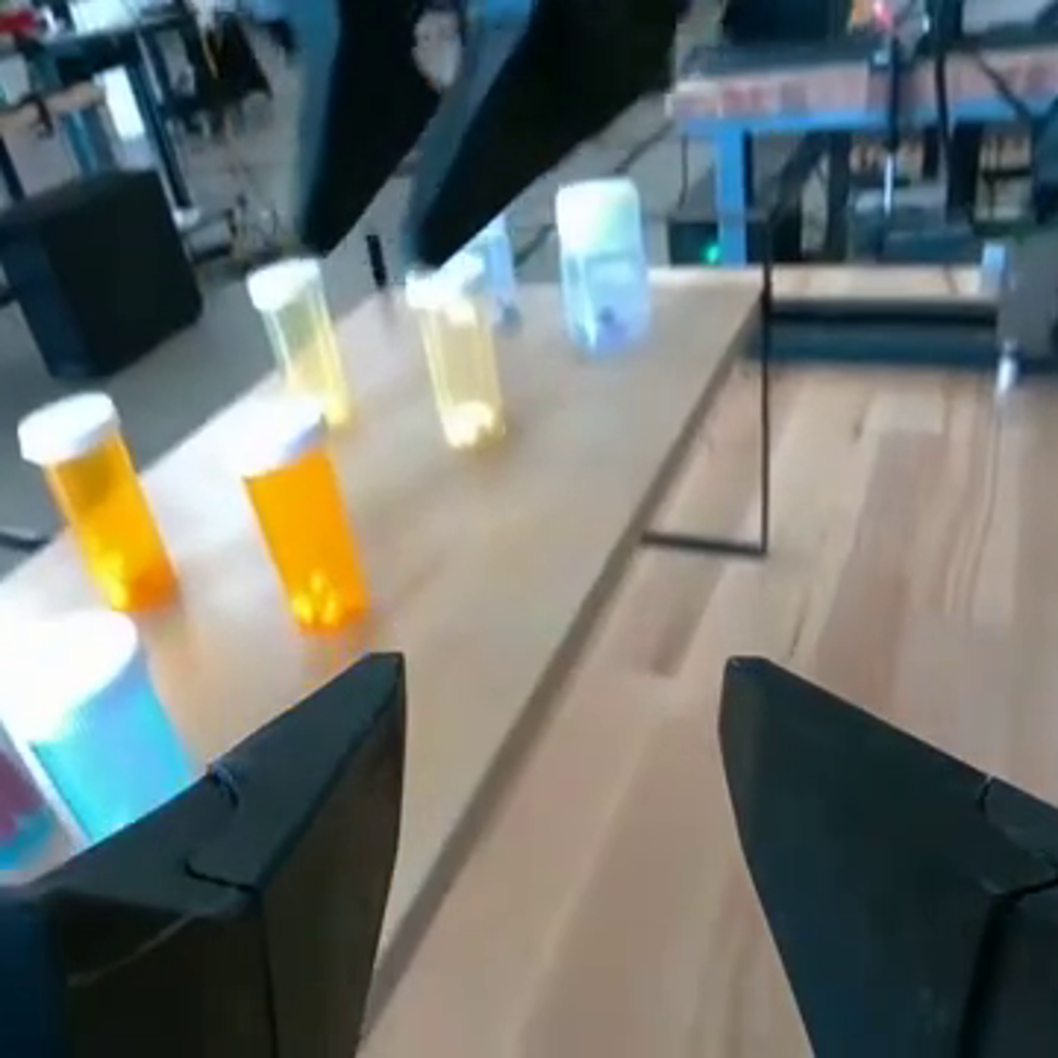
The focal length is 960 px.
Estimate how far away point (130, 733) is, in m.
0.18
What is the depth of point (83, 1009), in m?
0.04
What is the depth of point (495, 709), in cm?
23.3
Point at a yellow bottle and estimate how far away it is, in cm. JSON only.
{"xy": [72, 442], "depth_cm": 26.6}
